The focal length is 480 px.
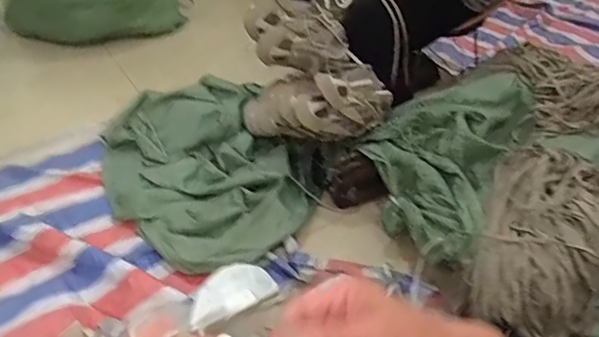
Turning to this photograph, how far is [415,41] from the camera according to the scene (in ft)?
5.00

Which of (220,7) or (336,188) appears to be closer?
(336,188)

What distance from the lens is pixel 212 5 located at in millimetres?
1969

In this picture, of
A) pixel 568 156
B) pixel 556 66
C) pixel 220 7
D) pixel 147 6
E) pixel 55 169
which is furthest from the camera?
pixel 220 7

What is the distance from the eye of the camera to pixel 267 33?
1.07m

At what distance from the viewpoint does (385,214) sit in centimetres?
107.9

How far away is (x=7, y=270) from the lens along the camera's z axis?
1.03m

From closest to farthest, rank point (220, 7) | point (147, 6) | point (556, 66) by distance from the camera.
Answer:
point (556, 66) < point (147, 6) < point (220, 7)

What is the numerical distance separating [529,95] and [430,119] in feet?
0.78

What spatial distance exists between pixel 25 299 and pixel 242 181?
1.744ft

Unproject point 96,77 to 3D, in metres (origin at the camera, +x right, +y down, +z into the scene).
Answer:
(-0.713, -0.320, 1.672)

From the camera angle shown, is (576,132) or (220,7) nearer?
(576,132)

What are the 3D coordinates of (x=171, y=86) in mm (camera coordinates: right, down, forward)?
(-433, -278, 1603)

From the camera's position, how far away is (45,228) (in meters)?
1.09

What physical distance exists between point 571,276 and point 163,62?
139.4 cm

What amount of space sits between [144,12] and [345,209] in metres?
1.04

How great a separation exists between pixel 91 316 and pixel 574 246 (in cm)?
90.1

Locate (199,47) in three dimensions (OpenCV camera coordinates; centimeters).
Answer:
(-35.3, -42.6, 167.1)

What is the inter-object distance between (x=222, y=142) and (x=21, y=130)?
78.1cm

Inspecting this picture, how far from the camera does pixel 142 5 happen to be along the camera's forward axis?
1644mm

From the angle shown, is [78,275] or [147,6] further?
[147,6]

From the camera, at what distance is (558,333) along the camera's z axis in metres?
0.78

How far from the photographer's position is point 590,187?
33.74 inches
